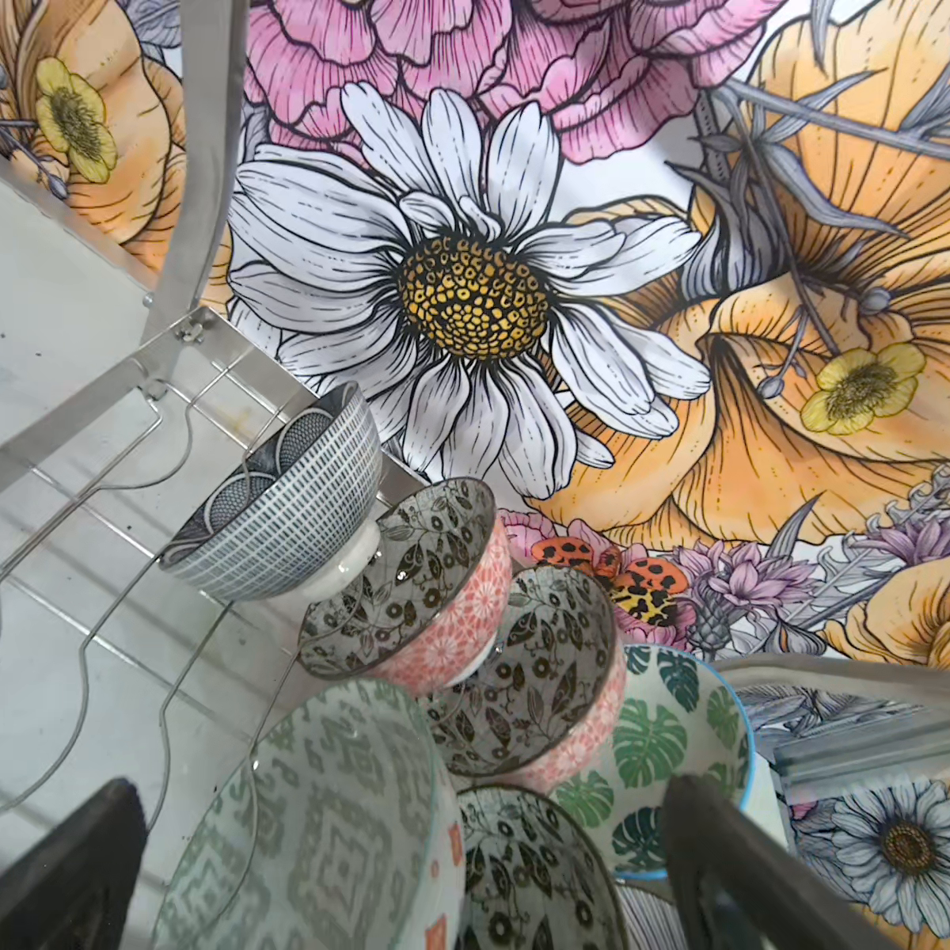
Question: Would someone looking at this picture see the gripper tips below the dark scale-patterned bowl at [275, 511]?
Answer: Yes.

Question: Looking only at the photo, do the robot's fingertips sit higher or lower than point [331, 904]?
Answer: Higher.

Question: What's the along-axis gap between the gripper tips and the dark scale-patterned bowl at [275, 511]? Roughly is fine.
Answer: About 0.11 m.

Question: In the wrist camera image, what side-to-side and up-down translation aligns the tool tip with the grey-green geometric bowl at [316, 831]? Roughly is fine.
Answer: Left 0.03 m, then down 0.12 m.

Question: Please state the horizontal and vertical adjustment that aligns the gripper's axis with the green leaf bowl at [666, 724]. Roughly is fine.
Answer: Right 0.16 m, then down 0.16 m.

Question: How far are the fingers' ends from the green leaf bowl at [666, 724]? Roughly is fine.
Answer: About 0.28 m.

